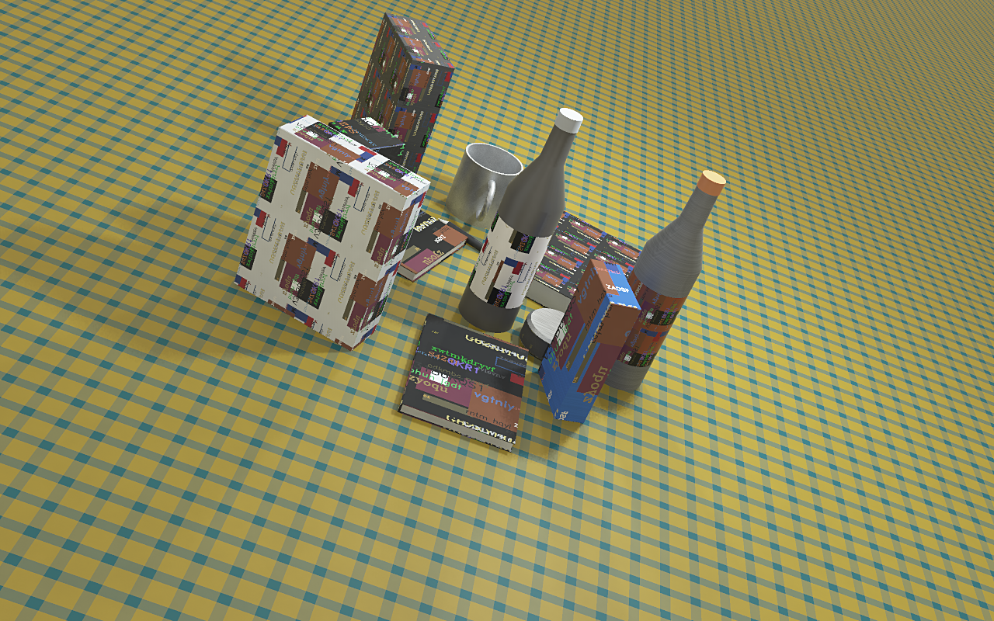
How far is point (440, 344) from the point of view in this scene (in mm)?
1434

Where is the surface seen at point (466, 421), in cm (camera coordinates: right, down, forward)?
(-3.4, 12.5, 132.6)

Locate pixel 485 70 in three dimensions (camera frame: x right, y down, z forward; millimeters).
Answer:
(-22, -464, 2284)

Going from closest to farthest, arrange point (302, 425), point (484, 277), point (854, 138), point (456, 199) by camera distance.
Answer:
point (302, 425) → point (484, 277) → point (456, 199) → point (854, 138)

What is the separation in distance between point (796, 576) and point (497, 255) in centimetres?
51.7

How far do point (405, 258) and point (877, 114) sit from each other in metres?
1.858

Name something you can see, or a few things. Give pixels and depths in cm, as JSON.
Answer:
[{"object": "mug", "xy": [481, 183], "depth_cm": 170.8}, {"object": "book", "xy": [466, 383], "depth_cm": 138.7}]

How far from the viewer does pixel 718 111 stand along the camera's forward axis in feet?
8.469

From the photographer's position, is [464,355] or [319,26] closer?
[464,355]

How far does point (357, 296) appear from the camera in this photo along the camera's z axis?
1.346 metres

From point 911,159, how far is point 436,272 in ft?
5.356

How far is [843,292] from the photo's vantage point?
2.023 metres

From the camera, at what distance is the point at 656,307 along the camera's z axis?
145.2 centimetres

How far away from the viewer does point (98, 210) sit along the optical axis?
1433 millimetres

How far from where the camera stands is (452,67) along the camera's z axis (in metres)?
1.648

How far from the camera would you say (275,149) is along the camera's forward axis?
1314 mm

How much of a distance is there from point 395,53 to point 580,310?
0.521 m

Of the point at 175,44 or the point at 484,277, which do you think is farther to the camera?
the point at 175,44
